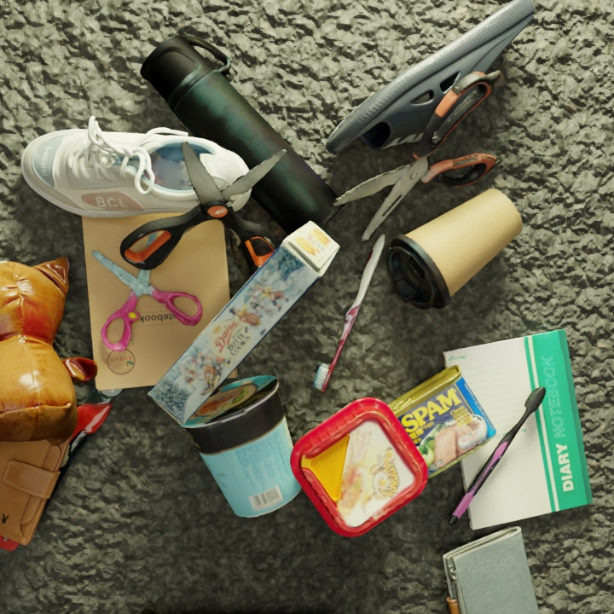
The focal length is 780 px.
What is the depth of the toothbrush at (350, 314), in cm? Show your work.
Edges: (383, 234), (317, 390)
Real size parallel to the image plane ≈ 18.7 cm
Size in pixels = sqrt((383 - 317)^2 + (390 - 234)^2) = 169 px
Distance = focal length * real size / size in pixels = 780 * 18.7 / 169 = 86.3 cm
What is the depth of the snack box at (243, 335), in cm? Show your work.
Edges: (325, 232), (162, 409)
Real size parallel to the image plane ≈ 22.5 cm
Size in pixels = sqrt((325 - 162)^2 + (409 - 232)^2) = 241 px
Distance = focal length * real size / size in pixels = 780 * 22.5 / 241 = 72.8 cm
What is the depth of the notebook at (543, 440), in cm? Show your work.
Edges: (503, 340), (532, 517)
Real size parallel to the image plane ≈ 20.7 cm
Size in pixels = sqrt((532 - 503)^2 + (517 - 340)^2) = 179 px
Distance = focal length * real size / size in pixels = 780 * 20.7 / 179 = 90.2 cm
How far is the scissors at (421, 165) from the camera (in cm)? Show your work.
Edges: (340, 205), (477, 71)
Real size parallel to the image plane ≈ 20.0 cm
Size in pixels = sqrt((477 - 340)^2 + (205 - 71)^2) = 192 px
Distance = focal length * real size / size in pixels = 780 * 20.0 / 192 = 81.2 cm
